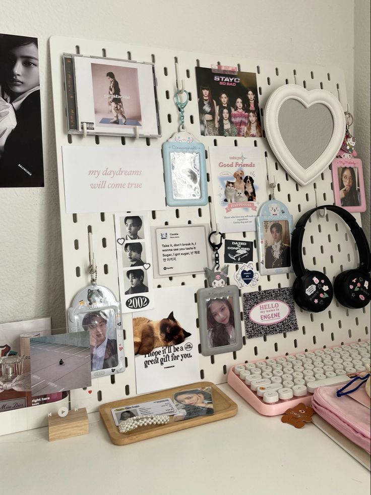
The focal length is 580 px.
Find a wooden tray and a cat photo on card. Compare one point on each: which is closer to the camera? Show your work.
Wooden tray: pixel (173, 426), depth ~ 77.0 cm
Cat photo on card: pixel (167, 340), depth ~ 87.4 cm
Comparison: 77.0 < 87.4
Answer: wooden tray
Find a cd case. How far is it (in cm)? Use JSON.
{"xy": [111, 97], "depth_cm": 86.0}
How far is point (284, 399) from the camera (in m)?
0.803
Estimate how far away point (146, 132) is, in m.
0.870
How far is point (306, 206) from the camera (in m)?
0.981
